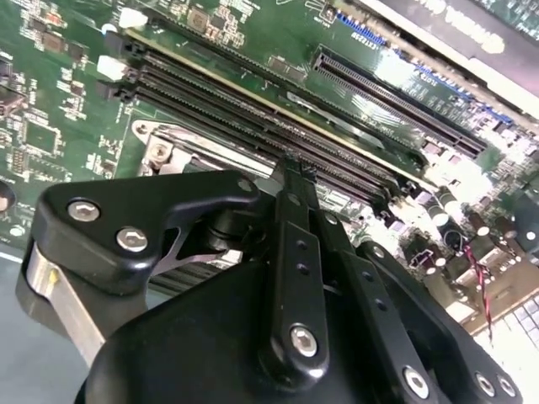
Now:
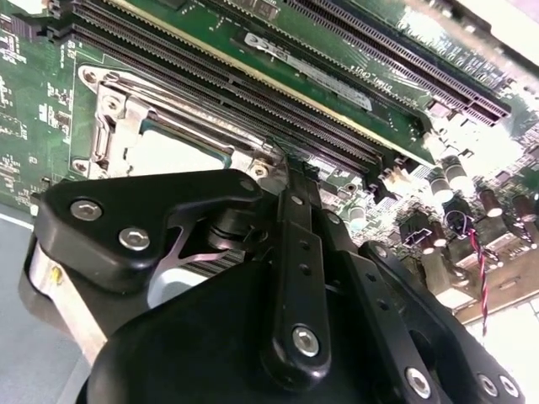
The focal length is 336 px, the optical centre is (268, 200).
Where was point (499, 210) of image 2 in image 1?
[487, 229]
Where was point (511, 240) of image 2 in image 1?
[499, 254]
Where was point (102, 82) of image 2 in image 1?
[152, 133]
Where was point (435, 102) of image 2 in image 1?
[428, 142]
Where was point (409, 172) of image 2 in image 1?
[414, 197]
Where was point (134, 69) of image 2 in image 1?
[181, 122]
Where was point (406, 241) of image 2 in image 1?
[411, 263]
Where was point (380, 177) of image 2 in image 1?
[389, 204]
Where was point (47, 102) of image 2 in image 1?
[96, 152]
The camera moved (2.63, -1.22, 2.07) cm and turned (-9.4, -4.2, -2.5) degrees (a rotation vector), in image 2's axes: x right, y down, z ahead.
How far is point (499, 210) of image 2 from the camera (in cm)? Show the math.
Match in image 1: (487, 229)
Lens distortion: small
Corrected for the turn = (487, 229) rotated by (9.4, 4.2, 2.5) degrees = (523, 184)
Disparity in y = 184 - 210 = -26 px
Pixels from centre = 184 - 200 = -16 px
Depth = (focal length * move down - pixels from centre * move ahead) / disparity = (336 * (-1.22) - (-16) * 2.07) / (-26) = (-409.92 - (-33.12)) / (-26) = -376.8 / (-26) = 14.5 cm
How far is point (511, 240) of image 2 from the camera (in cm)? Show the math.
Match in image 1: (499, 254)
Lens distortion: small
Corrected for the turn = (499, 254) rotated by (9.4, 4.2, 2.5) degrees = (532, 211)
Disparity in y = 211 - 240 = -29 px
Pixels from centre = 211 - 200 = 11 px
Depth = (focal length * move down - pixels from centre * move ahead) / disparity = (336 * (-1.22) - 11 * 2.07) / (-29) = (-409.92 - 22.77) / (-29) = -432.69 / (-29) = 14.9 cm
